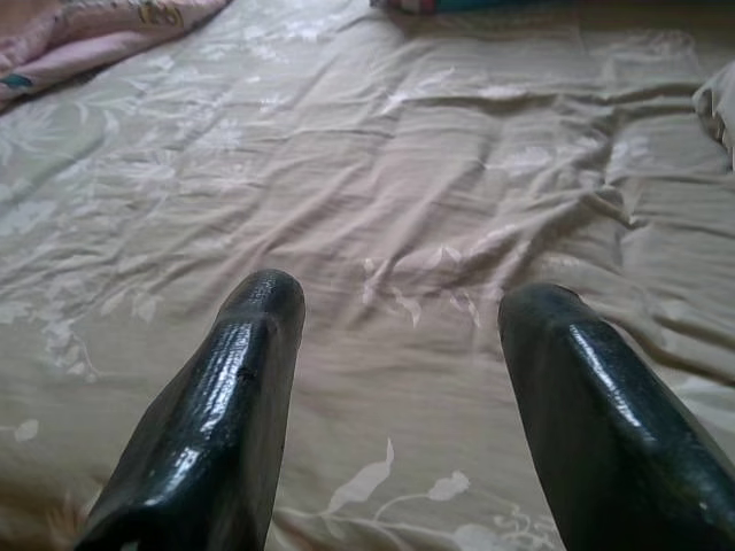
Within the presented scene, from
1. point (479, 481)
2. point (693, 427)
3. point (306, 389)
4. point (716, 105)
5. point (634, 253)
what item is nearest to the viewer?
point (693, 427)

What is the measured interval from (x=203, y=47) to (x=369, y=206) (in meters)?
0.575

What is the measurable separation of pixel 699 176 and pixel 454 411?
1.323ft

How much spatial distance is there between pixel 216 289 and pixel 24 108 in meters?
0.612

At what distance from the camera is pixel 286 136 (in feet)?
2.206

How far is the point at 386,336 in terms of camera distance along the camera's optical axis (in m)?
0.438

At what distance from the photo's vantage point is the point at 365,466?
36.5 centimetres

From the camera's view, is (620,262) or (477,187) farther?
(477,187)

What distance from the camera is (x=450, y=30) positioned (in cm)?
80.7

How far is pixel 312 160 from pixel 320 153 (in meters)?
0.017

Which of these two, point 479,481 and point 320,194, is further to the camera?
point 320,194

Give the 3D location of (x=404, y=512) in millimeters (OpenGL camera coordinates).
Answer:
(29, -177, -340)

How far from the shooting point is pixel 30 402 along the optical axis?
0.442m

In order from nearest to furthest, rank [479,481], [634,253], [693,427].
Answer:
[693,427]
[479,481]
[634,253]

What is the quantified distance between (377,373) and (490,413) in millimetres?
102

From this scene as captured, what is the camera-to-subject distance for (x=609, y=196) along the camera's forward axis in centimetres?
52.1

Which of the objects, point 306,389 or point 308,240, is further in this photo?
point 308,240

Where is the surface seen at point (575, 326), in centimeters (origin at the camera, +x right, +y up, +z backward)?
(3.4, -0.9, -7.4)

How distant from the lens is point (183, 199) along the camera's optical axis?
0.608 metres

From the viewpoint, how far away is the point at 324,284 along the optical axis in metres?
0.485

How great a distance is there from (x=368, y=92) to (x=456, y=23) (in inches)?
9.70

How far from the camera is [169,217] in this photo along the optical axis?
589 millimetres

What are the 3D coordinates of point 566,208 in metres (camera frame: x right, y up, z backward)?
(0.219, 0.069, -0.503)
